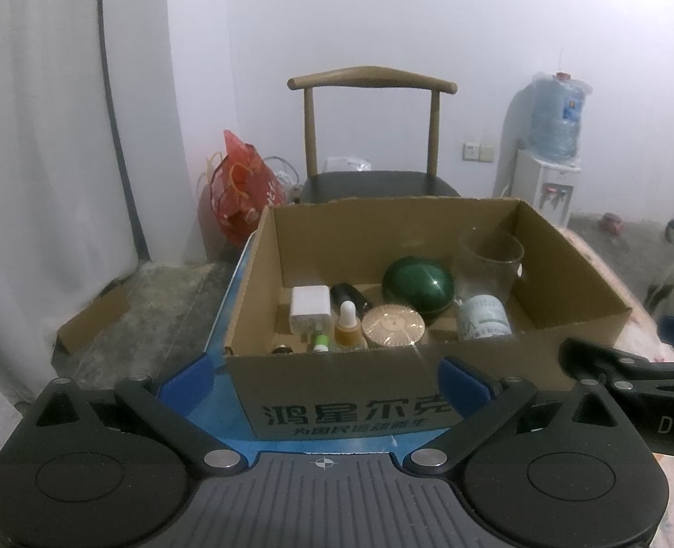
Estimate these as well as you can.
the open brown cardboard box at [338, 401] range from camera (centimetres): 22.3
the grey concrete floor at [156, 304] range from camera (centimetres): 113.7
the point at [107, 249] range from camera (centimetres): 111.8
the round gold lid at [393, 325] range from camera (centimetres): 30.6
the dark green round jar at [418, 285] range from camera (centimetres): 34.7
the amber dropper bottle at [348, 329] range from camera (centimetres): 25.1
